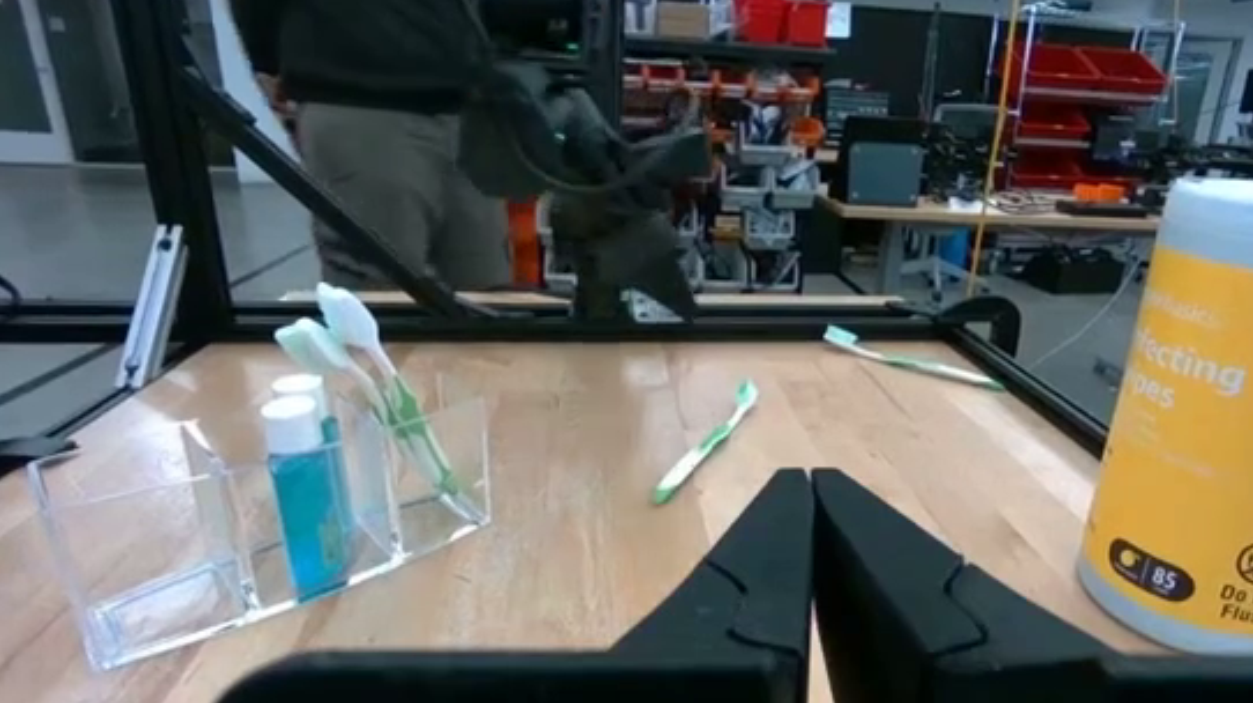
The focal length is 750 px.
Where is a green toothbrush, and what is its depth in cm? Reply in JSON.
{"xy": [747, 391], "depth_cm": 62.5}
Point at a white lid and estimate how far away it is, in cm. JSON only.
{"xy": [292, 412], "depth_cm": 33.1}
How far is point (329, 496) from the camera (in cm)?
35.0
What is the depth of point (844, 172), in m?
2.355
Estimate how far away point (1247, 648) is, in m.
0.340
